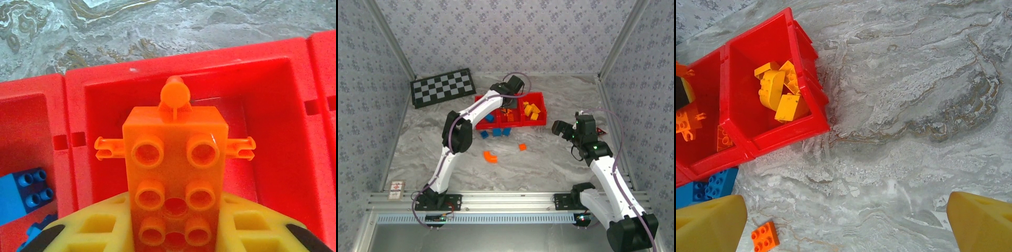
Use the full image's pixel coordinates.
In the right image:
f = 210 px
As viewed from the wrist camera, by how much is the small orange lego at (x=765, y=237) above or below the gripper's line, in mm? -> 174 mm down
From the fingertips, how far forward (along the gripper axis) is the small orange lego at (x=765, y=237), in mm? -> 110 mm
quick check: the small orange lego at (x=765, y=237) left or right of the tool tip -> Left
